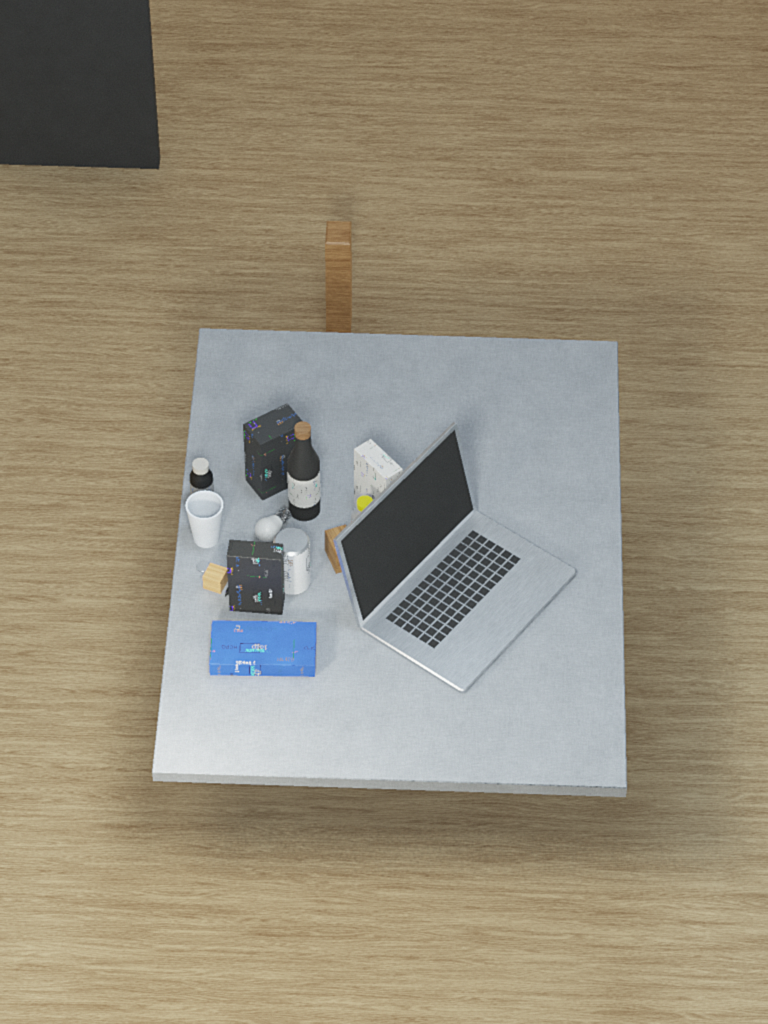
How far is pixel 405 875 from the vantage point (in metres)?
5.781

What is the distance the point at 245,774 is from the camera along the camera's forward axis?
16.542ft

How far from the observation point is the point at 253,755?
506.7 cm

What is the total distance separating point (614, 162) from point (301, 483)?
207.9 cm

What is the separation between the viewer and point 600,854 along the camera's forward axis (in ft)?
19.082

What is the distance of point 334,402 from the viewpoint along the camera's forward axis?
5.598 m

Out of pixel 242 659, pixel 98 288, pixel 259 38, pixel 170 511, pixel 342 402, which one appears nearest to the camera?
pixel 242 659

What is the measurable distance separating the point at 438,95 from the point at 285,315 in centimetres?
84.5

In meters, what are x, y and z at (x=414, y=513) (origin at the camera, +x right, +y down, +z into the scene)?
(0.055, 0.003, 5.255)

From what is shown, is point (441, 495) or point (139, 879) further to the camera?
point (139, 879)

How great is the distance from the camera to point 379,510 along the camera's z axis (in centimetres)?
516.8

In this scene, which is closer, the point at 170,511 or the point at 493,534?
the point at 493,534

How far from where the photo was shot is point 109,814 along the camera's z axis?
5.869 meters

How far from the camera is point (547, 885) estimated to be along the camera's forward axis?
5769 mm

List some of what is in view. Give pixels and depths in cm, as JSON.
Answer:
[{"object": "block", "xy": [215, 578], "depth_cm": 527.4}, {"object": "bottle", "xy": [303, 476], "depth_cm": 530.7}]

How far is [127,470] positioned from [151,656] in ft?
1.717

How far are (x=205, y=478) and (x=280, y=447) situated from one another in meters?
0.150

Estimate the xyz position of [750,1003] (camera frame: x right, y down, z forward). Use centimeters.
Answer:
(70.9, 95.1, 560.1)
